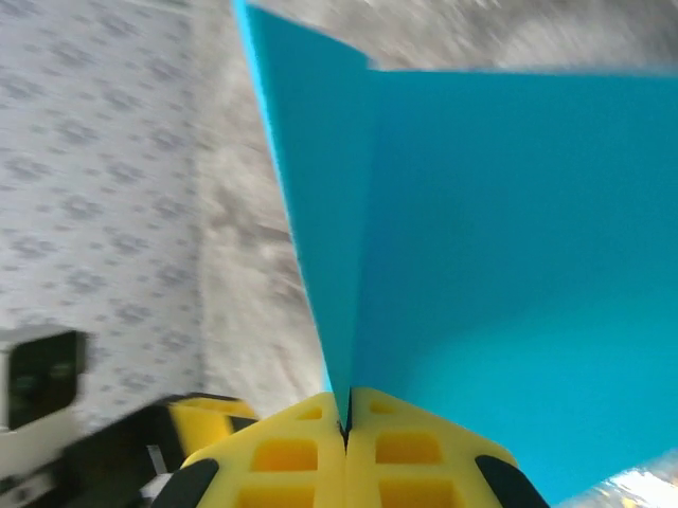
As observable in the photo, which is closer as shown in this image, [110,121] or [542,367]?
[542,367]

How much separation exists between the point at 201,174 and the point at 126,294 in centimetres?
22.5

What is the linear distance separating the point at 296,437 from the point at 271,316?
34.2cm

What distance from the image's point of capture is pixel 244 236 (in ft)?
1.529

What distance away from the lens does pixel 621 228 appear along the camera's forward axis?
0.114 metres

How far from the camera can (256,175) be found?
42.1cm

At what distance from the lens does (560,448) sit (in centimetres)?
12.4

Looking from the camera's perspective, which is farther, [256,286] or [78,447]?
[256,286]

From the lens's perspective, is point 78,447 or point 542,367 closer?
point 542,367

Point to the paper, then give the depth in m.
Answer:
(509, 265), 0.114 m

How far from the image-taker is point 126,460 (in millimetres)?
231

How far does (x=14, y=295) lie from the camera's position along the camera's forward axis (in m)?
0.569

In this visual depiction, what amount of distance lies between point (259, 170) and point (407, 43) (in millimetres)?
230

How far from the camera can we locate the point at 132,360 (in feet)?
2.153

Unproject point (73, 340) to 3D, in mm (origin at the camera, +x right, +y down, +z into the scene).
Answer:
(-140, 45, 215)

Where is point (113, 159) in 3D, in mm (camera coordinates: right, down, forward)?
(-344, -145, 623)

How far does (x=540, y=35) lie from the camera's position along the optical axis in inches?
6.08

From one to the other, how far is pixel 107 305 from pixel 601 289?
2.217 ft
